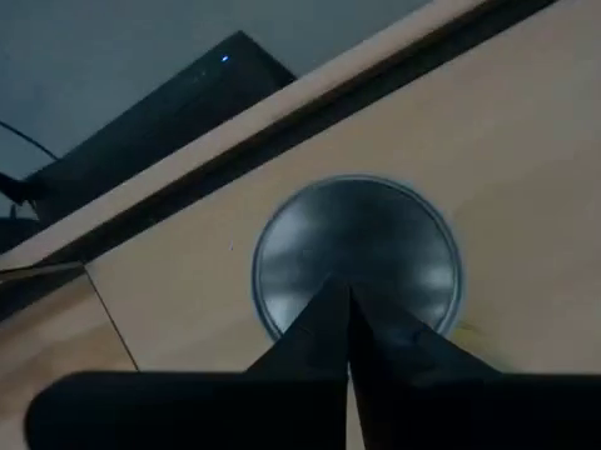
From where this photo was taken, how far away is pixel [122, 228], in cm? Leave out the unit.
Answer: 26.3
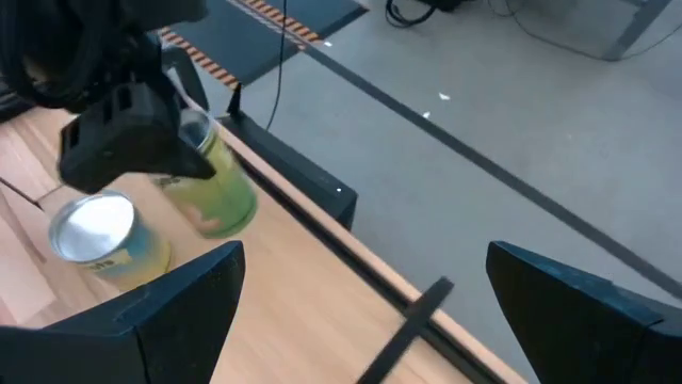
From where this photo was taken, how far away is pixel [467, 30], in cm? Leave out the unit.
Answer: 211.3
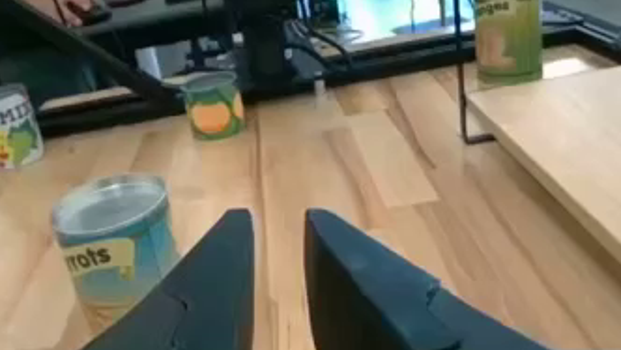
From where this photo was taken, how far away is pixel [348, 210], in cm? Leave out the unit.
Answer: 49.0
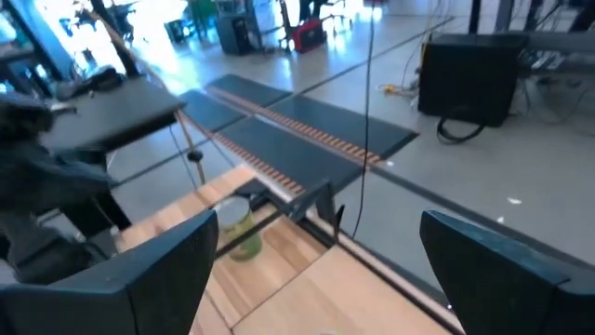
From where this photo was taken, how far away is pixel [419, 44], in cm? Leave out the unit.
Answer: 369.1
